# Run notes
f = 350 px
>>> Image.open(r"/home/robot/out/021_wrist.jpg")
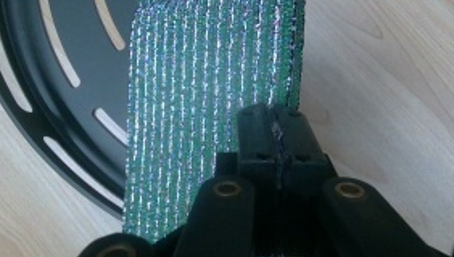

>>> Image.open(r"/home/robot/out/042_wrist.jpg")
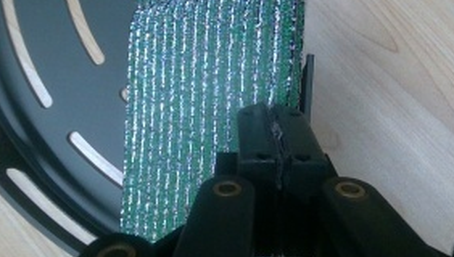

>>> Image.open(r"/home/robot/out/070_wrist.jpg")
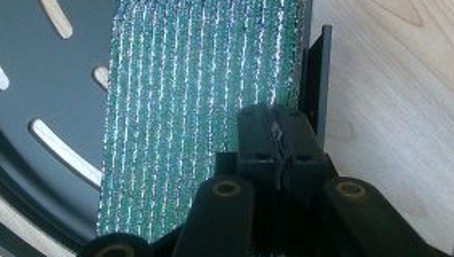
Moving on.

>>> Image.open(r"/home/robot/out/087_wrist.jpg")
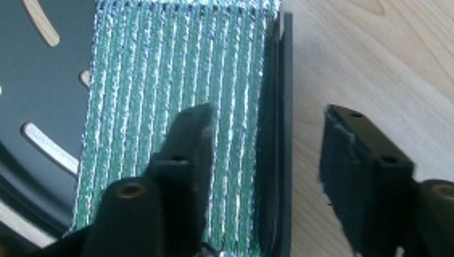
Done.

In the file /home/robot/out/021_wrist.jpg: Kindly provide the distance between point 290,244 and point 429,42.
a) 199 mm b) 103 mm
a) 199 mm
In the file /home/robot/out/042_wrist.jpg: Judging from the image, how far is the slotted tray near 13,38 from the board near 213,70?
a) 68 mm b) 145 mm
b) 145 mm
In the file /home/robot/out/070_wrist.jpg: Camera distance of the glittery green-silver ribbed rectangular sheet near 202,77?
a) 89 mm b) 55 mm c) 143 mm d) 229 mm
c) 143 mm
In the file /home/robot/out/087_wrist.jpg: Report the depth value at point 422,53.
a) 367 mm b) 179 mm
b) 179 mm
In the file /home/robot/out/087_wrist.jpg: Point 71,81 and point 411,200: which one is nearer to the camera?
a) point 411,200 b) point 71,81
a) point 411,200
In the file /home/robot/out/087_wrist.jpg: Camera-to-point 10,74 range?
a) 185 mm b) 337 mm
a) 185 mm
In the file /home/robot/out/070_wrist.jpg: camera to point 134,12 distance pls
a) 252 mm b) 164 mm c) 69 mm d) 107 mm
b) 164 mm
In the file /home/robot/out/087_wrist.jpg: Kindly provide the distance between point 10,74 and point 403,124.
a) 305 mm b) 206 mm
b) 206 mm
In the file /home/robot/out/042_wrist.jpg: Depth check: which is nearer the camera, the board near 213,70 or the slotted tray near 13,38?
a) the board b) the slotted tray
a) the board
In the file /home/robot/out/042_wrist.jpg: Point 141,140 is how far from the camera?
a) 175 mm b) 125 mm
a) 175 mm
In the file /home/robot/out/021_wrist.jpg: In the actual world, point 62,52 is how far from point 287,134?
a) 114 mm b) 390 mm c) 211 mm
c) 211 mm
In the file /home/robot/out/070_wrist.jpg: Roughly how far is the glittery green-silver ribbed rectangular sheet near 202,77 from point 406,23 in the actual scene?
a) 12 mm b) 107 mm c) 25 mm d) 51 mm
b) 107 mm
